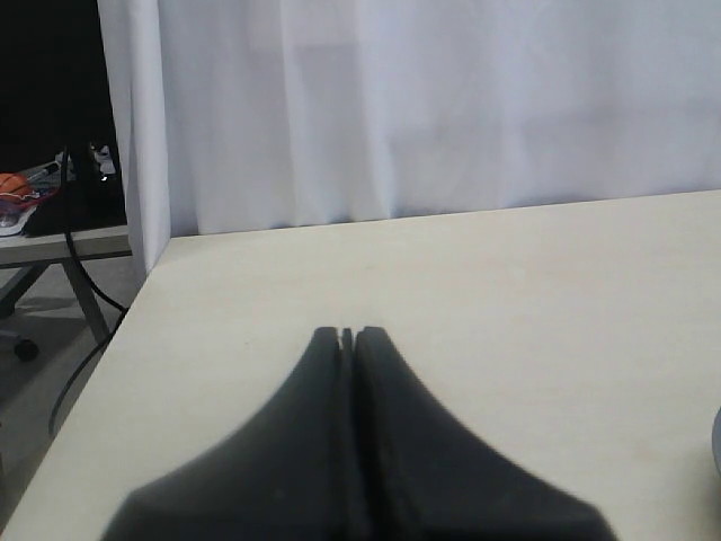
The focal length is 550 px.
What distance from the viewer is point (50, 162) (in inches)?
31.82

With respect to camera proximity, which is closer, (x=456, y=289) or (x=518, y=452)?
(x=518, y=452)

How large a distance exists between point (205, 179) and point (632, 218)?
501mm

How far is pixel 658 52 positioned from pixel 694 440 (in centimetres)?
43.4

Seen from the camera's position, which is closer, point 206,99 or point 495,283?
point 495,283

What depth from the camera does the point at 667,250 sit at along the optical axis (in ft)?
1.834

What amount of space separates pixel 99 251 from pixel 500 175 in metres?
0.563

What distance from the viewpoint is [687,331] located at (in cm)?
44.6

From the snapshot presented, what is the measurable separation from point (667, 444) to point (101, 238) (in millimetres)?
714

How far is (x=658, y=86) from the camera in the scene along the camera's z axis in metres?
0.621

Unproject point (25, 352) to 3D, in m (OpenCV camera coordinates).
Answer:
(-0.964, 0.309, 1.623)

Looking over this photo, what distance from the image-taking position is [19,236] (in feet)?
2.678

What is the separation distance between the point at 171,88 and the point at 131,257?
0.737 feet

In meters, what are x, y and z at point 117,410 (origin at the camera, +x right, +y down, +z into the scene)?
(-0.188, 0.129, 0.436)

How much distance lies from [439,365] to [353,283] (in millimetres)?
158

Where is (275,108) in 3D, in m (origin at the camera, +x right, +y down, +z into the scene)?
(-0.095, -0.156, 0.633)

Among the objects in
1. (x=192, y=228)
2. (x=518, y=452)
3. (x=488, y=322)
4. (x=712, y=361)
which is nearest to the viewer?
(x=518, y=452)

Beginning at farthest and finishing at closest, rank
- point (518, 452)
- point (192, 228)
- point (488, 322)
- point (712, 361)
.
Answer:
point (192, 228)
point (488, 322)
point (712, 361)
point (518, 452)

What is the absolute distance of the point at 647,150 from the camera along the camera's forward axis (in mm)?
654

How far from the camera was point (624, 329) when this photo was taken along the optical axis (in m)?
0.455

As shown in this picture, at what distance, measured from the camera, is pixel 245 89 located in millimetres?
626

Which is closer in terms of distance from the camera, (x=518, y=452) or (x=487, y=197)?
(x=518, y=452)

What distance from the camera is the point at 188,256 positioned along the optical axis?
2.175 ft
